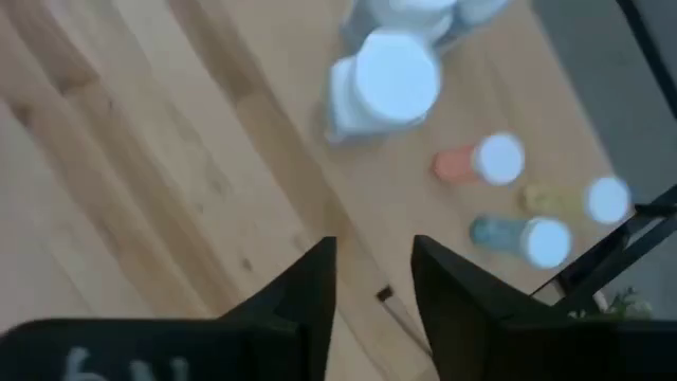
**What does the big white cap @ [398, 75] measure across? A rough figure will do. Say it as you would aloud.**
thirty-seven millimetres

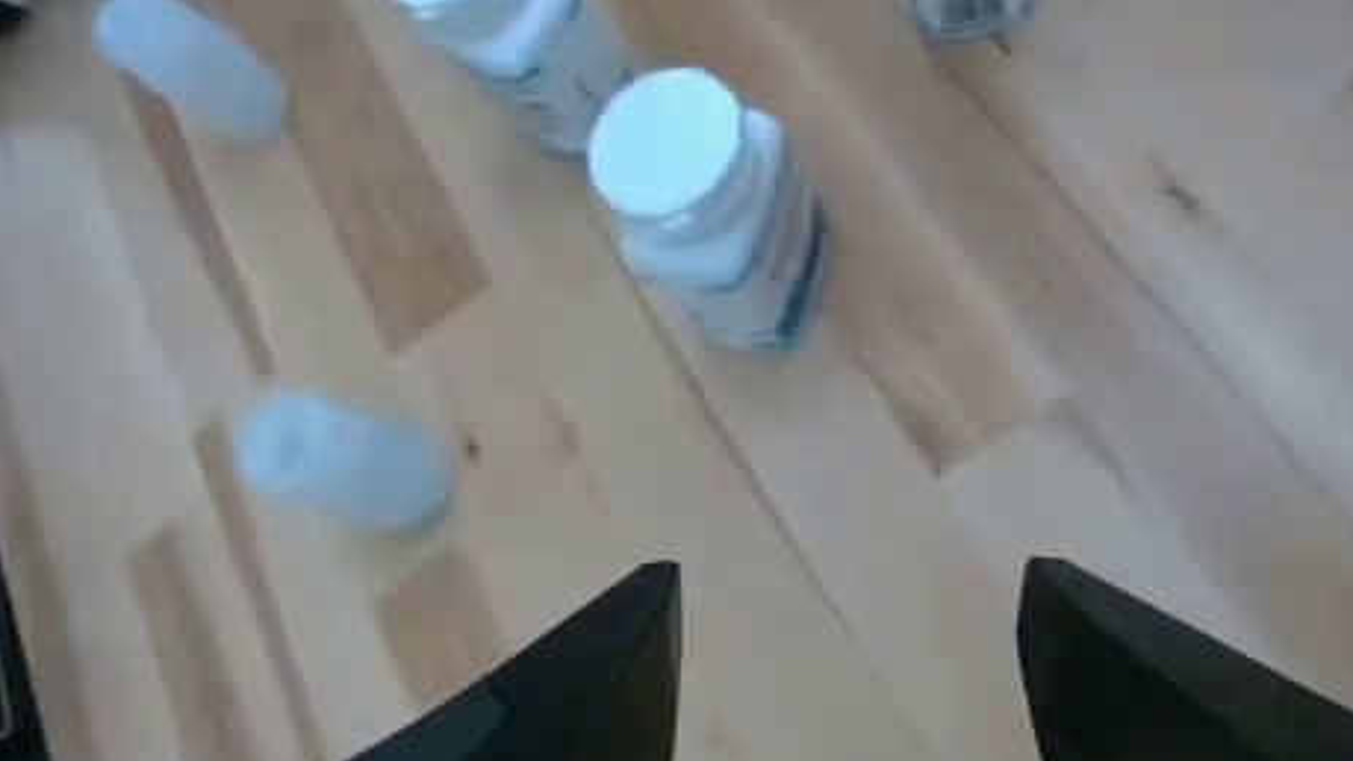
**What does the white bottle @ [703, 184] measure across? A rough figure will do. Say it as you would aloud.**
fifty-two millimetres

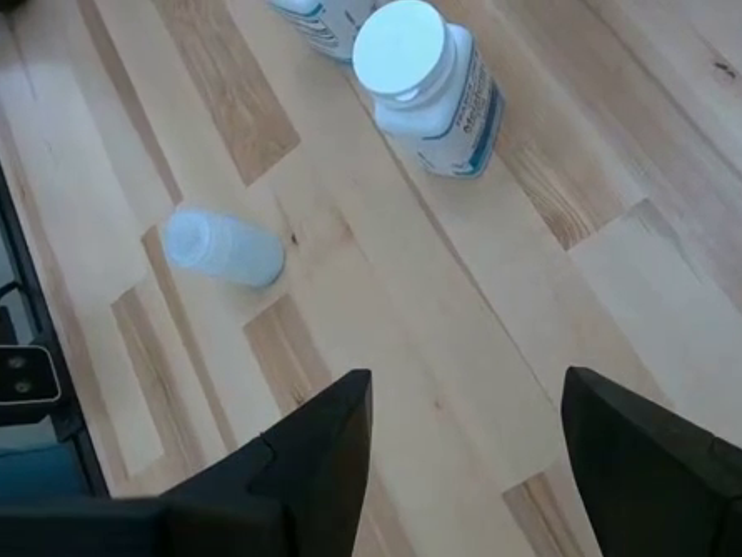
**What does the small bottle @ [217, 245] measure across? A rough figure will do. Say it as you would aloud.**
thirty-one millimetres

